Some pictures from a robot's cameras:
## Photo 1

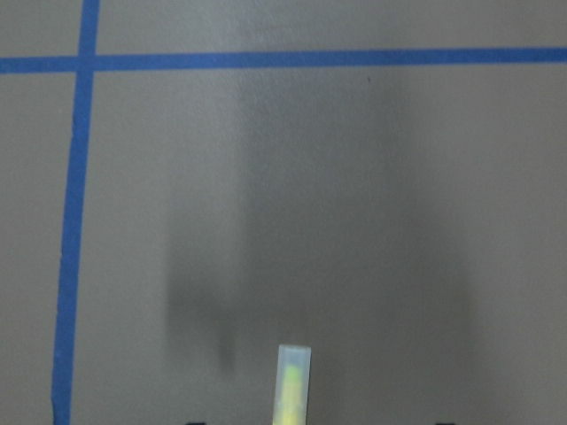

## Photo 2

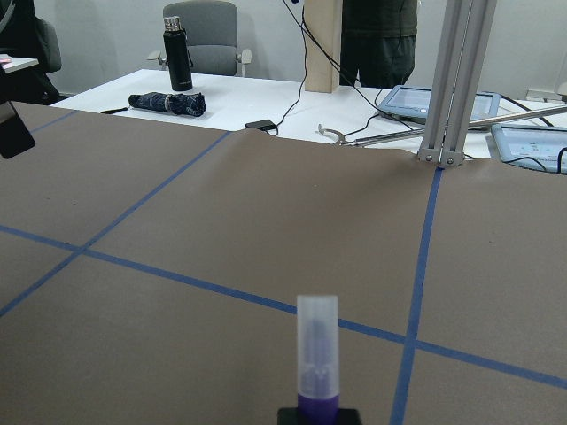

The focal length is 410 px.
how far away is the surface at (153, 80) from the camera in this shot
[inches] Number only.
59.1
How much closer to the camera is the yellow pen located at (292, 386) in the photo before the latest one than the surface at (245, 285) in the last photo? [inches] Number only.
10.0
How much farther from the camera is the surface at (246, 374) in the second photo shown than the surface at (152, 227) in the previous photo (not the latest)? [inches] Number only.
5.7
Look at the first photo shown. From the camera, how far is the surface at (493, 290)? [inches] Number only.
8.3
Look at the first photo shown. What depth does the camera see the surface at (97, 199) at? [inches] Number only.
8.6
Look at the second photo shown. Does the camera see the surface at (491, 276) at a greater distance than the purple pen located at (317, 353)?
yes
